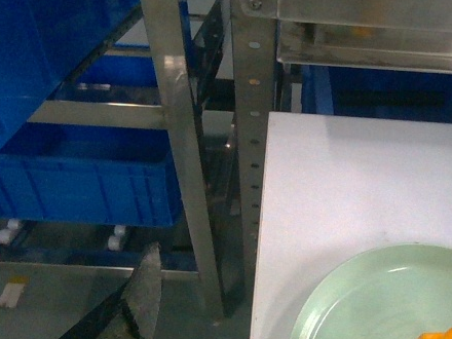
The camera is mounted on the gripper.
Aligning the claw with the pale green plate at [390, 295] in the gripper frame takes 5.9 centimetres to the right and 12.7 centimetres down.
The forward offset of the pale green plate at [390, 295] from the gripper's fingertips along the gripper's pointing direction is 12.9 centimetres.
